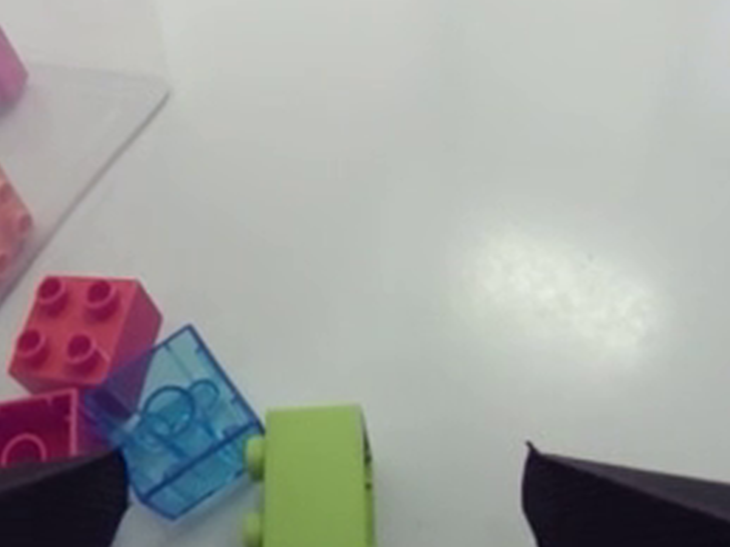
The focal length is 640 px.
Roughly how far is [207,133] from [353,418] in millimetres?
136

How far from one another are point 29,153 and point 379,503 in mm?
145

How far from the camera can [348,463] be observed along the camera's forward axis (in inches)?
4.58

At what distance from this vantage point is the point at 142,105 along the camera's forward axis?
0.22 metres

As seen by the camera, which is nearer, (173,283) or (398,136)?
(173,283)

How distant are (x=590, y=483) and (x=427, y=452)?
6.8cm

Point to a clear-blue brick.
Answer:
[187, 418]

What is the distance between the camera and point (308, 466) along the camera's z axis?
11.6 cm

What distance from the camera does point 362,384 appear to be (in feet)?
0.52

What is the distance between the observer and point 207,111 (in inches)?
8.92

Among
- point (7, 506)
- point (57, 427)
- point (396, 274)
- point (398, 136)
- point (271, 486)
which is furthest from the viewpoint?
point (398, 136)

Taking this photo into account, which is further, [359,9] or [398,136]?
[359,9]

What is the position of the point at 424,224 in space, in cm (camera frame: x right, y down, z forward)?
(1.7, -1.4, 18.6)

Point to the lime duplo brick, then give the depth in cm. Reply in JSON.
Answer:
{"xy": [314, 506], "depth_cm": 11.2}

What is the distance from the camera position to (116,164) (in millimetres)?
216

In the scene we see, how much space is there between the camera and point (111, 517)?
0.09m

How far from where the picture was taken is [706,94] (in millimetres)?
212

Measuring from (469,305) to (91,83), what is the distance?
0.461 feet

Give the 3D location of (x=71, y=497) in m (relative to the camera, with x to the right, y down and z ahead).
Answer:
(-0.040, 0.031, 0.078)
